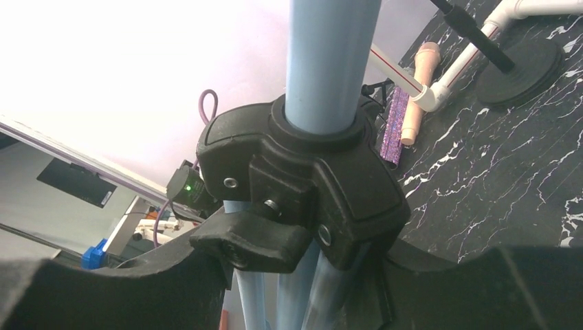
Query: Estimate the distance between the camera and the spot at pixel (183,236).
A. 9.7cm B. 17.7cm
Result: A
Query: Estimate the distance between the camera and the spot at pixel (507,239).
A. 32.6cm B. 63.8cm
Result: A
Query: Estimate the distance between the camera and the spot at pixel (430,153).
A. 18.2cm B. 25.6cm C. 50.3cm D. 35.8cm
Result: C
